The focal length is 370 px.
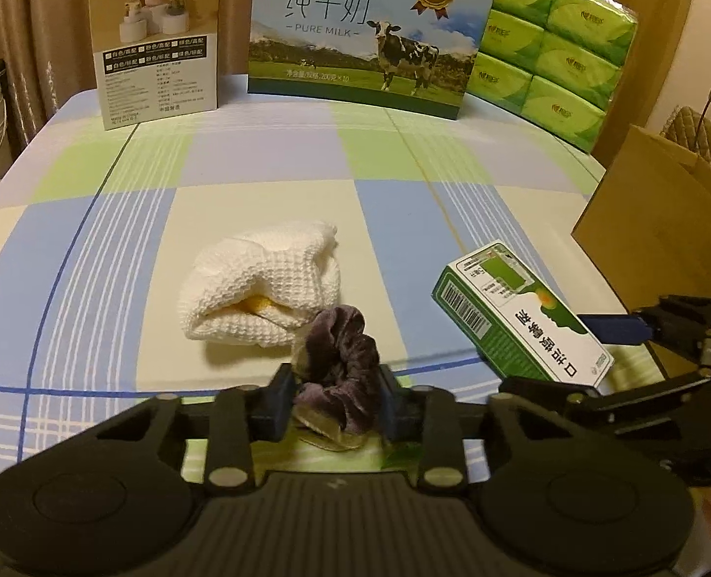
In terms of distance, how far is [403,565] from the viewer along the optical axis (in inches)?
1.63

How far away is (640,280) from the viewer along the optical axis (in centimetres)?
24.0

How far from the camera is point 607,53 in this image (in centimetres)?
35.2

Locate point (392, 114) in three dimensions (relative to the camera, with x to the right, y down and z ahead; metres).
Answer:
(0.046, -0.207, 0.405)

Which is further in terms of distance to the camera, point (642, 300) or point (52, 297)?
point (642, 300)

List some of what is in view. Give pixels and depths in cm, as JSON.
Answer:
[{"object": "milk carton case", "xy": [366, 40], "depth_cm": 34.9}, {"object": "humidifier box", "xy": [157, 45], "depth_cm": 26.1}, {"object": "dark purple velvet scrunchie", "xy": [341, 354], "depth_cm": 13.9}, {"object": "white waffle cloth", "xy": [263, 286], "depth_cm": 15.4}]

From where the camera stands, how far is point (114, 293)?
18.8 cm

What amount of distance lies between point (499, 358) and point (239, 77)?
0.46 m

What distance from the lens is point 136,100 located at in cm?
29.4

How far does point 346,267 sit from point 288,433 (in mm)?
112

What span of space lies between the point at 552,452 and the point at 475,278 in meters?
0.15

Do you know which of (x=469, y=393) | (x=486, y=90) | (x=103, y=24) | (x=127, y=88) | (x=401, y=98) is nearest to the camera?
(x=469, y=393)

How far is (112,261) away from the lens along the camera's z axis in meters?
0.20

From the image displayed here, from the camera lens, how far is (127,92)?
0.28 meters

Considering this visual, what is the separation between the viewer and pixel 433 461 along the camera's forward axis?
0.07m

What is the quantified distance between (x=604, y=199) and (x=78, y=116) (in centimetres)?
57.3

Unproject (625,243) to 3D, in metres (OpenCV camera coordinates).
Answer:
(0.231, -0.037, 0.250)

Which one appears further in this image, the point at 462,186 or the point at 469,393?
the point at 462,186
